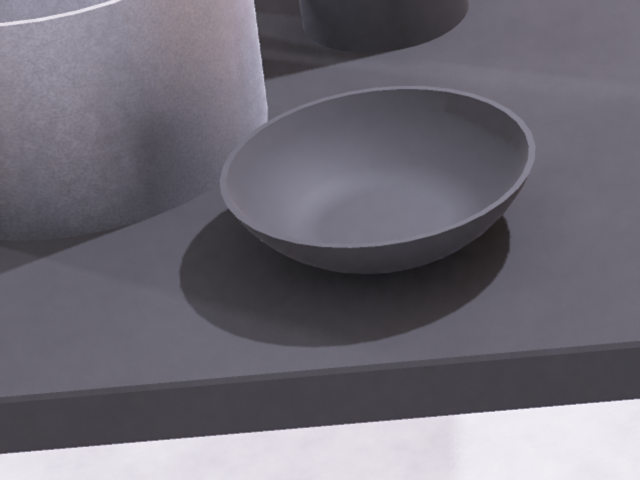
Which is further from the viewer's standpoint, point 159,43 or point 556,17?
point 556,17

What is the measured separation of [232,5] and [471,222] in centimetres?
18.4

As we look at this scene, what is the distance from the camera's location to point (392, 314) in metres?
1.272

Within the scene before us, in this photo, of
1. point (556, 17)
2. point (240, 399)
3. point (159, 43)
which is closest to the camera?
point (240, 399)

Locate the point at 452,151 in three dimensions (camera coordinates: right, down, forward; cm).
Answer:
(6.2, -4.1, 135.7)

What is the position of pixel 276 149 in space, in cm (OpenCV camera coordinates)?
(-2.0, -4.2, 135.7)

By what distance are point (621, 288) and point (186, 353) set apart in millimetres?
192

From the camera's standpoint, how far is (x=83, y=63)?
1319mm

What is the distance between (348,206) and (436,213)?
43 millimetres

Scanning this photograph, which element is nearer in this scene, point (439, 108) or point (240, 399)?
point (240, 399)

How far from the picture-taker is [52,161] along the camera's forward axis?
1.343 m

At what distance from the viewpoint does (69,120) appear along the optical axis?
4.372ft

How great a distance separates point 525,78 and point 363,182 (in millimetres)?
124

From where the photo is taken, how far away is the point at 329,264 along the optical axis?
1272mm

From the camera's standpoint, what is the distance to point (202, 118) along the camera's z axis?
1367 mm

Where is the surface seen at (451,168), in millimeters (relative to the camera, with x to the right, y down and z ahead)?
(61, -33, 1354)

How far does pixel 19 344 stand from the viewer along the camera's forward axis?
1.291 m

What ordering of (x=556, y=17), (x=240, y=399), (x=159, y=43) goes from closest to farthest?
(x=240, y=399)
(x=159, y=43)
(x=556, y=17)

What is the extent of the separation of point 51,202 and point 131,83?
0.070m

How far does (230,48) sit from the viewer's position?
137.4cm

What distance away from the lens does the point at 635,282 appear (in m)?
1.269

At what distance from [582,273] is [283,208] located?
0.149m
